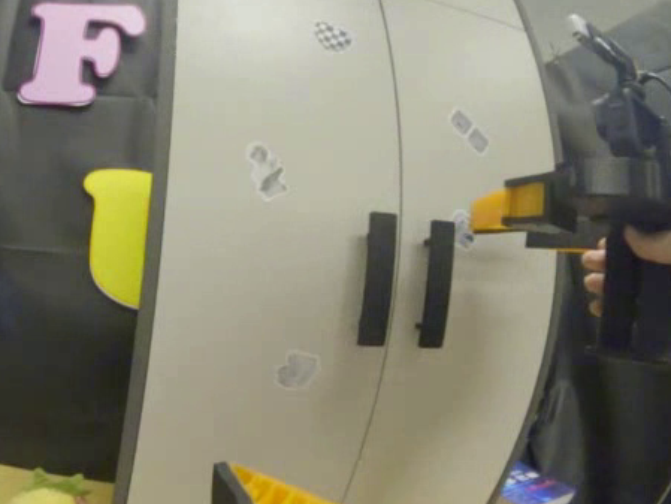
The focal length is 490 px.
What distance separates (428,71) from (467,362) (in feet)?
1.365

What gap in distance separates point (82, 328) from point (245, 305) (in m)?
0.593

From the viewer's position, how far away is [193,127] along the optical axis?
19.29 inches

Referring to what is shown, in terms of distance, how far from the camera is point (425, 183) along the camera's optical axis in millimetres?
586

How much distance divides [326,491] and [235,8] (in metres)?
0.685

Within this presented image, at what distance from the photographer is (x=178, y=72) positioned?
488 millimetres

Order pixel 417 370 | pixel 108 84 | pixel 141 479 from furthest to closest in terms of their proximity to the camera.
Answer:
pixel 108 84 > pixel 417 370 > pixel 141 479

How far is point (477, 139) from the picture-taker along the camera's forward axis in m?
0.622

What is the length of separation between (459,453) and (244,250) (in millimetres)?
442

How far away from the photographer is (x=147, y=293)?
0.466 meters

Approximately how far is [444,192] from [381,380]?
10.28 inches

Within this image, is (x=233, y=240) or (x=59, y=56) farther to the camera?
(x=59, y=56)

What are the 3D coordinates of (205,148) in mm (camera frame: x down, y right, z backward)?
(-127, -136, -493)

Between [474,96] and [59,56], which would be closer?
[474,96]

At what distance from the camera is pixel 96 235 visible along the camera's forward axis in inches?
35.21

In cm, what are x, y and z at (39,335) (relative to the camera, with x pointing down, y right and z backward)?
(21.4, -61.0, -85.3)

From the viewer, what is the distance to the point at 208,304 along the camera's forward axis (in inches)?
19.27

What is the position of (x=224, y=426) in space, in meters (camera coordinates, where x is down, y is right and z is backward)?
(0.222, -0.107, -0.498)

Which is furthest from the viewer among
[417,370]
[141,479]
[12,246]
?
[12,246]

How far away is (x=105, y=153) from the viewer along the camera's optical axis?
36.37 inches

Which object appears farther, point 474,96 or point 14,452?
point 14,452

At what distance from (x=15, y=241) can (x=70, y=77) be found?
464 millimetres

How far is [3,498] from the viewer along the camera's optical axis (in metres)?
0.679
